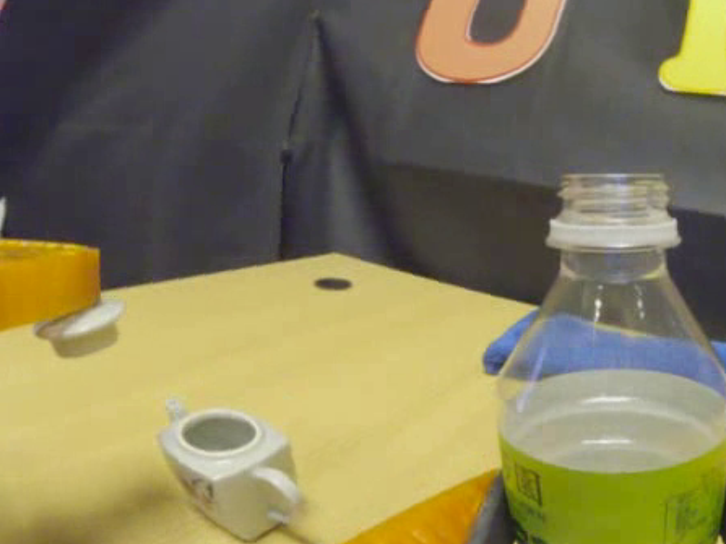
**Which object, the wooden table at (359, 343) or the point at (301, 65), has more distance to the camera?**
the point at (301, 65)

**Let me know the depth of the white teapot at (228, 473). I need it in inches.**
9.4 in

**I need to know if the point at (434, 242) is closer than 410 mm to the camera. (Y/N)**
N

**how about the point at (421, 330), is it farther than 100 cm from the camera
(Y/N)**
N

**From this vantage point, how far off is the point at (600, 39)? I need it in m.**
0.621 m

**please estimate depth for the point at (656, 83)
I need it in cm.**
56.0 cm

